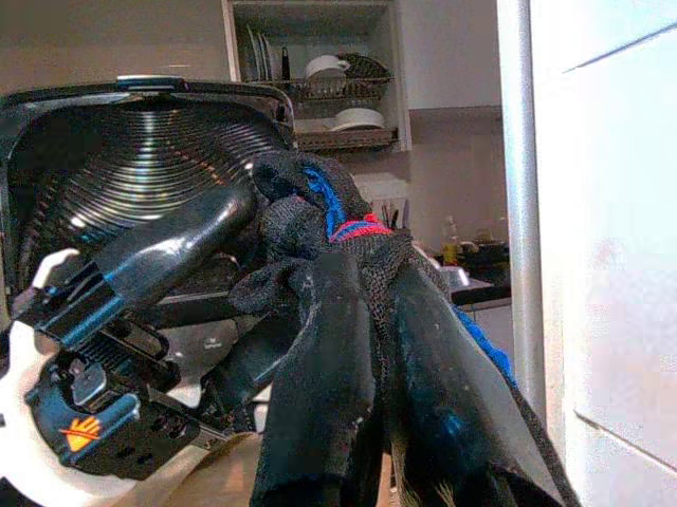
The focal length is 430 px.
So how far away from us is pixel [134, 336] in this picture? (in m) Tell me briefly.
Measured from the camera, pixel [134, 336] is 0.143 meters away.

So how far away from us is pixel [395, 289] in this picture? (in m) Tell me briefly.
Measured from the camera, pixel [395, 289] is 0.078 meters away.

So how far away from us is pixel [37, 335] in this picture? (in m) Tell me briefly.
Measured from the camera, pixel [37, 335] is 0.125 meters away.

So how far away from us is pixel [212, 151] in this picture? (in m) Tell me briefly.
Measured from the camera, pixel [212, 151] is 0.668 meters away.

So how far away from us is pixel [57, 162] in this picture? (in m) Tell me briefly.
Measured from the camera, pixel [57, 162] is 0.602 meters away.

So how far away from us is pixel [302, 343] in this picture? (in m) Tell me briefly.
Measured from the camera, pixel [302, 343] is 0.066 meters away.

